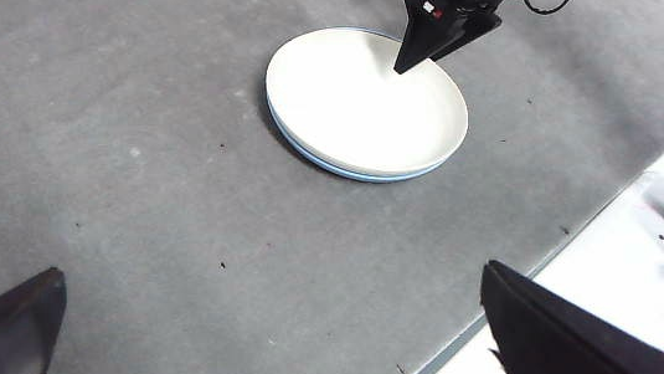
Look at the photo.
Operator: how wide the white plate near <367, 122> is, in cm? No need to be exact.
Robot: 20cm.
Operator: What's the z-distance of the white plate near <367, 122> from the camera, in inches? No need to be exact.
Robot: 22in.
